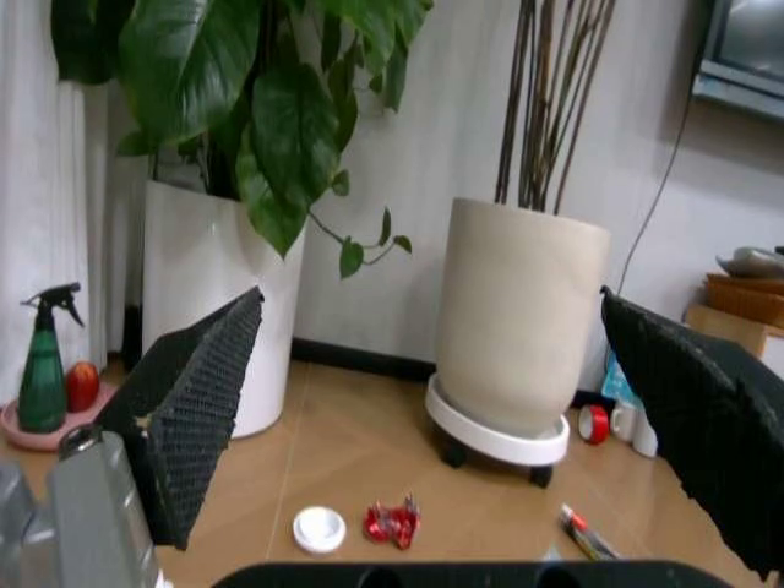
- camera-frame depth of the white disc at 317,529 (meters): 0.700
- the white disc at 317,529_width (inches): 3.7
